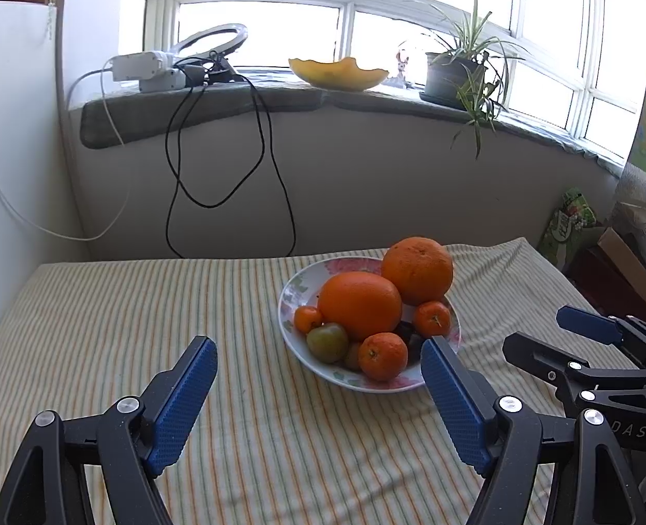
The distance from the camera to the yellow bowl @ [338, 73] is 44.7 cm.
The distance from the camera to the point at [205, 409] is 22.2 cm.
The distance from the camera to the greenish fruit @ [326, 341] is 24.5 cm.
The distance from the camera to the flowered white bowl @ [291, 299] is 29.9 cm.
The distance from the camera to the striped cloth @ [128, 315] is 28.6 cm.
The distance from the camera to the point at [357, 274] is 27.7 cm.
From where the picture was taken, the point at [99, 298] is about 29.6 cm away.
